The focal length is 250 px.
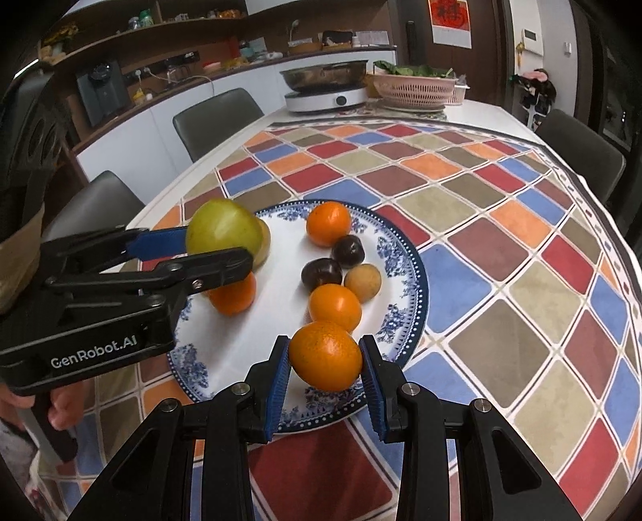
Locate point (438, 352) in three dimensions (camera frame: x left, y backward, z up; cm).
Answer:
(-7.4, -14.4, -5.0)

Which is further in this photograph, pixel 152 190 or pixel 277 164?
pixel 152 190

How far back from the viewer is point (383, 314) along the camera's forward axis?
6.30 inches

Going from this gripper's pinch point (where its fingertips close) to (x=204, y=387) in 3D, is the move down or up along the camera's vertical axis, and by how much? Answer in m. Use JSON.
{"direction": "down", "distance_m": 0.038}

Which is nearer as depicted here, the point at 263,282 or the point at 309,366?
the point at 309,366

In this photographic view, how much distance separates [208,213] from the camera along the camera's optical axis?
12.8cm

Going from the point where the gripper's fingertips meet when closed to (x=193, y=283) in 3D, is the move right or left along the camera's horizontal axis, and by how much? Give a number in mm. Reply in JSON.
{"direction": "left", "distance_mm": 56}

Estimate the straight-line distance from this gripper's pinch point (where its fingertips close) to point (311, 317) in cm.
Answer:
3.1

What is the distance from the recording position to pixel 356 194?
0.27 m

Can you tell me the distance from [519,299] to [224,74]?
1.57 meters

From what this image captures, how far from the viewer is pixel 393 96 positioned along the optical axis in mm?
474

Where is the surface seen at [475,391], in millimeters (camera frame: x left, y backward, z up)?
(-94, -121, -72)

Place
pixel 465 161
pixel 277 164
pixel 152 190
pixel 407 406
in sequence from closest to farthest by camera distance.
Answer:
pixel 407 406 → pixel 465 161 → pixel 277 164 → pixel 152 190

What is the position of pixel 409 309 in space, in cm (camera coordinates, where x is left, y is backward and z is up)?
(-5.5, -15.4, -2.2)

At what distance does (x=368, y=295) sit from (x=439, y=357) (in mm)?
63

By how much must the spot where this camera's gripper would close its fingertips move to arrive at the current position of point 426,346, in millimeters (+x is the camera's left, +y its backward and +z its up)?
(-65, -19, -10)

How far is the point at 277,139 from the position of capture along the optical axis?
0.46 m

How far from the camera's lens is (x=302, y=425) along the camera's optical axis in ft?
0.38

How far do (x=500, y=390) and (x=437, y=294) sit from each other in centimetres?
8.6

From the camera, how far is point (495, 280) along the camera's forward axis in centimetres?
16.9

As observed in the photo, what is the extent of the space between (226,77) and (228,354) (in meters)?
1.49

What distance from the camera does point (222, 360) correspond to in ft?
0.52

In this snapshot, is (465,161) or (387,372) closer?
(387,372)

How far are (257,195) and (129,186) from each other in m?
0.80

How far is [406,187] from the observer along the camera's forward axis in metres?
0.27

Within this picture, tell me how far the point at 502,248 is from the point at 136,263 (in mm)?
430

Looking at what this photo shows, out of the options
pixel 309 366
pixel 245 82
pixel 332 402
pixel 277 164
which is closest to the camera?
pixel 309 366
